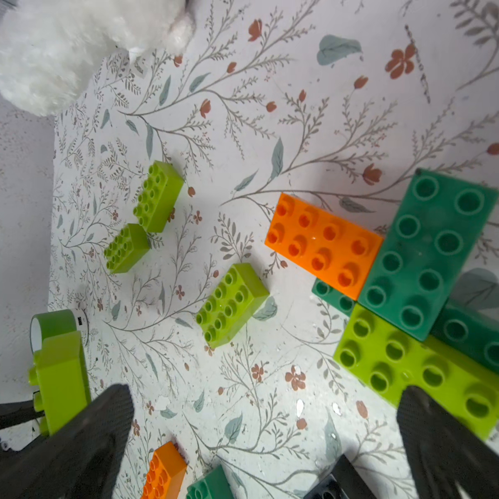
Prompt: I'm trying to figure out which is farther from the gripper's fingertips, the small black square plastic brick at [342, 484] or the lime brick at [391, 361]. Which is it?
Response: the small black square plastic brick

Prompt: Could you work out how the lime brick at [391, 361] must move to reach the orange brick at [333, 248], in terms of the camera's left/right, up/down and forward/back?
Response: 2.0cm to the left; 4.6cm up; 2.2cm forward

